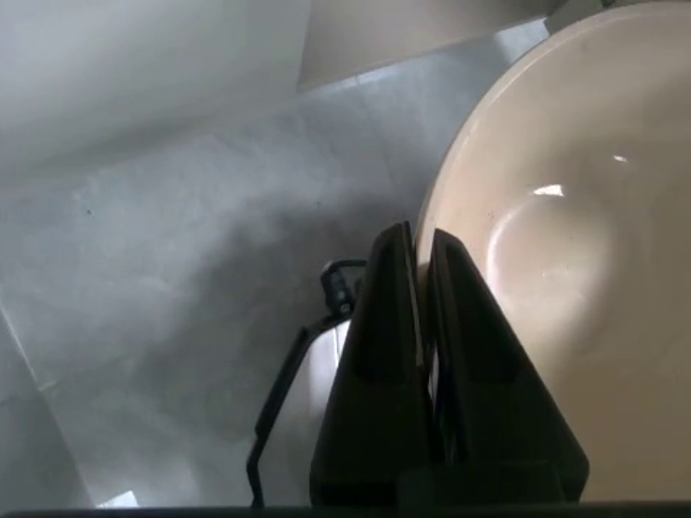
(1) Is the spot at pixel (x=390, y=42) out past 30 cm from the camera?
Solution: Yes
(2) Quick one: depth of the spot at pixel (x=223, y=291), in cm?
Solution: 68.3
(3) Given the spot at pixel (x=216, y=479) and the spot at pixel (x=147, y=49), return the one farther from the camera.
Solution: spot at pixel (x=216, y=479)
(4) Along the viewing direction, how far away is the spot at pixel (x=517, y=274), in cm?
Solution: 15.6
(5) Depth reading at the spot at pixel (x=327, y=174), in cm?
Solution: 69.7
